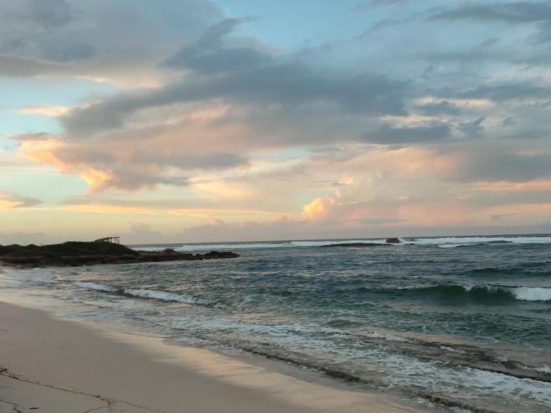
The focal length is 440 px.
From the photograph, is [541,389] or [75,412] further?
[541,389]

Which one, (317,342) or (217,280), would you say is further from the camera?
(217,280)

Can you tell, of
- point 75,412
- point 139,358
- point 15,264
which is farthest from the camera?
point 15,264

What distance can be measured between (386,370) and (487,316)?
7.59 metres

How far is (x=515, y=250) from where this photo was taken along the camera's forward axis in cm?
5277

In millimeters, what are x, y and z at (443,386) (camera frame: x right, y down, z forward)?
(3005, 3217, 7412)

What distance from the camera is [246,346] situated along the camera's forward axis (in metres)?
10.8

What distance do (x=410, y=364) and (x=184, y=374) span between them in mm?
4625

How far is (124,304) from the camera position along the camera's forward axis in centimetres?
1915

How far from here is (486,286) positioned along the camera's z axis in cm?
1989

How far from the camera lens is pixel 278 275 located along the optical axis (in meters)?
32.2

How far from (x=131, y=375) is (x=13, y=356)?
8.24ft

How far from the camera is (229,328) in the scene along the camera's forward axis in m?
13.3

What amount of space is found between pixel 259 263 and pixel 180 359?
1586 inches

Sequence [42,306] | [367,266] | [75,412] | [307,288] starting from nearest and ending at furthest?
1. [75,412]
2. [42,306]
3. [307,288]
4. [367,266]

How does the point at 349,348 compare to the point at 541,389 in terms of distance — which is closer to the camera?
the point at 541,389

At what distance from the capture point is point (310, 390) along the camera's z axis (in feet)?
24.1

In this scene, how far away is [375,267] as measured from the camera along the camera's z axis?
35.5 metres

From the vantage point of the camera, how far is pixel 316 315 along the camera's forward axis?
1532cm

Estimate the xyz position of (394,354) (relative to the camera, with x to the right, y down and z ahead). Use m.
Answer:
(2.77, 3.44, 9.76)

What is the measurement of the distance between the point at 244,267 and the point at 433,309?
28.9 meters

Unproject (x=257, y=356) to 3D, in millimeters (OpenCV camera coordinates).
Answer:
(-386, 3440, 9794)

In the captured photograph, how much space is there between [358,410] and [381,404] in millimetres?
456
